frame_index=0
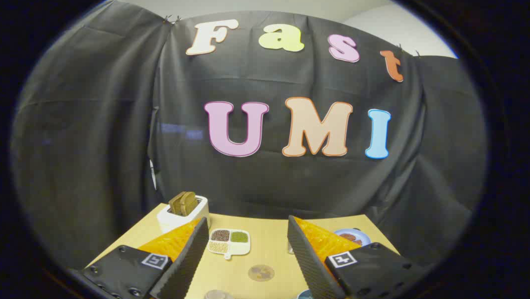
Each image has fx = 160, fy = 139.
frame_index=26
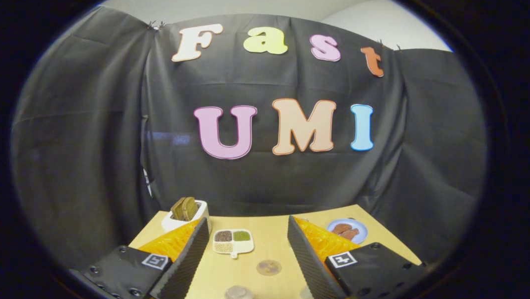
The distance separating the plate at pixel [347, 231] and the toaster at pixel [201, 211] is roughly 0.59 m.
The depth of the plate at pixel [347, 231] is 0.54 m.
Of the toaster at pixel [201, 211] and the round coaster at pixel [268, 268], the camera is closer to the round coaster.
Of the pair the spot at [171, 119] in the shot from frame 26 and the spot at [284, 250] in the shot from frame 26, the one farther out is the spot at [171, 119] in the shot from frame 26.
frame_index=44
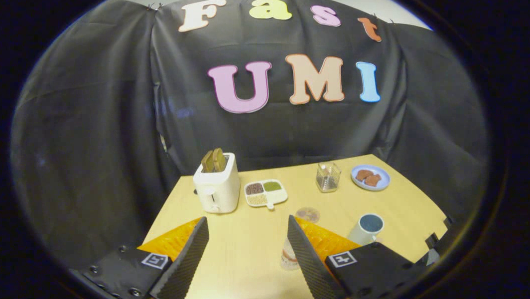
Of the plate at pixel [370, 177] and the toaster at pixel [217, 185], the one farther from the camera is the plate.
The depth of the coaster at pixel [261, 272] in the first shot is 0.36 m.
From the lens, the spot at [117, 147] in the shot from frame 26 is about 0.54 m away.
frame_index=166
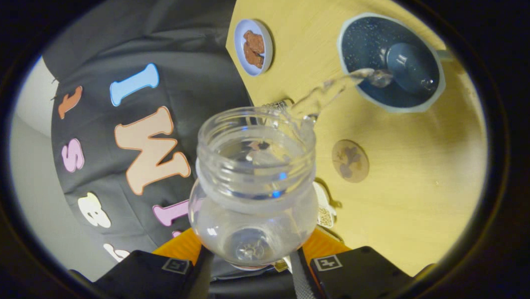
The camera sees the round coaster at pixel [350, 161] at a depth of 0.26 m.
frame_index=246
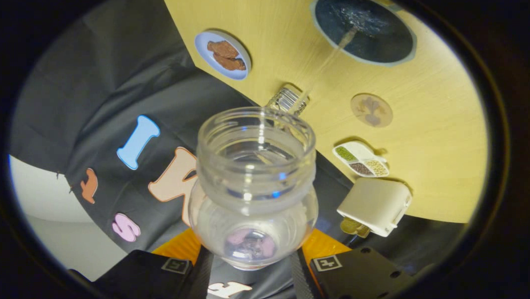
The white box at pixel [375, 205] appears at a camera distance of 0.33 m.
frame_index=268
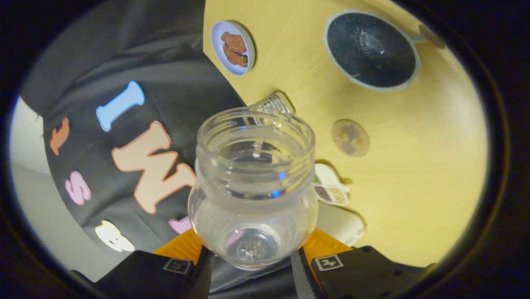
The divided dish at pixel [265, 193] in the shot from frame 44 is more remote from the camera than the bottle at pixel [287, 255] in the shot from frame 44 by 0.34 m.
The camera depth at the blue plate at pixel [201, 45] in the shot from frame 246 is 0.33 m.
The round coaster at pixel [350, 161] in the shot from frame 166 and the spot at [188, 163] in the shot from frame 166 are 0.57 m apart.
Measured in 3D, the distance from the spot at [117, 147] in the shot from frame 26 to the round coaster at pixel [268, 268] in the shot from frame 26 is 0.86 m.
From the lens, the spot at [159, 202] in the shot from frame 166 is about 0.55 m away.
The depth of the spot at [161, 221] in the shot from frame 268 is 0.54 m.
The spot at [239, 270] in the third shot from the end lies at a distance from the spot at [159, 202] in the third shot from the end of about 0.57 m.
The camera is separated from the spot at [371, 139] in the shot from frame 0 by 0.76 m.
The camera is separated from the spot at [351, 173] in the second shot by 0.87 m.
